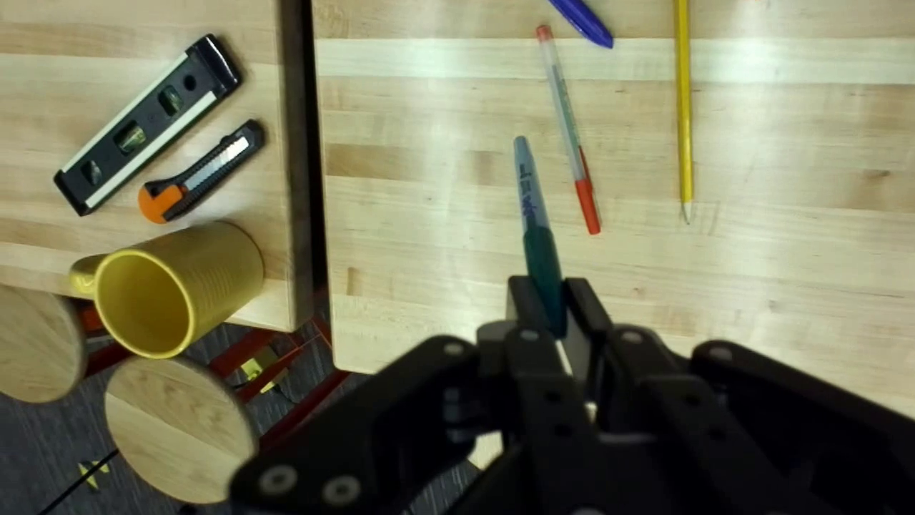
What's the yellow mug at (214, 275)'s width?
3.4 inches
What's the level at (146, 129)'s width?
1.7 inches
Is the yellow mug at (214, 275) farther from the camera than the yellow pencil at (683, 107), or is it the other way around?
the yellow mug
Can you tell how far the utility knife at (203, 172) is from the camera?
17.4 inches
